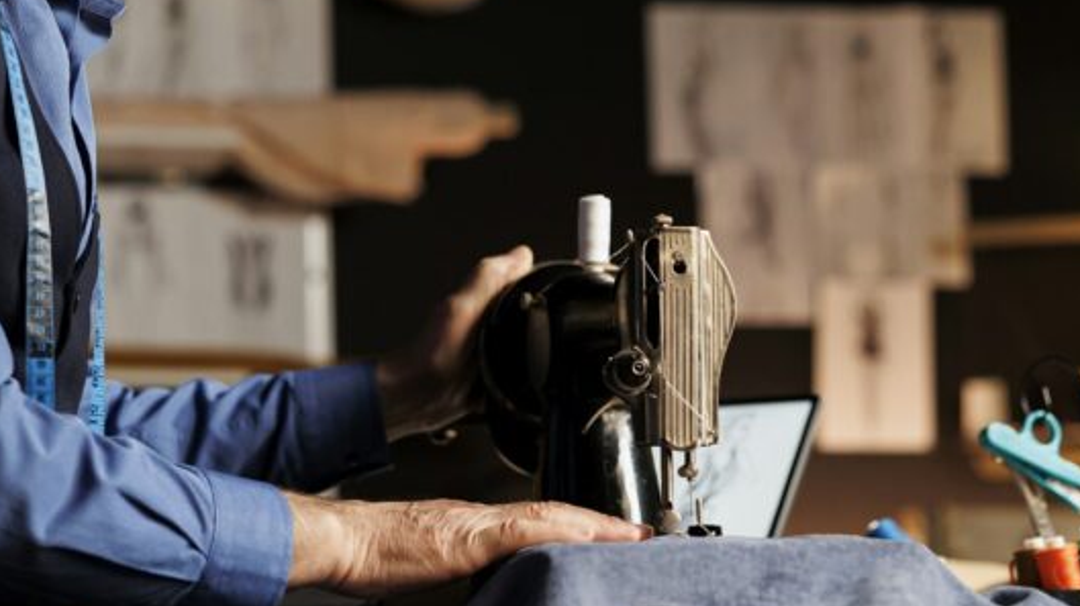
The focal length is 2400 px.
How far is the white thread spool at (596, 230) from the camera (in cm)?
197.0
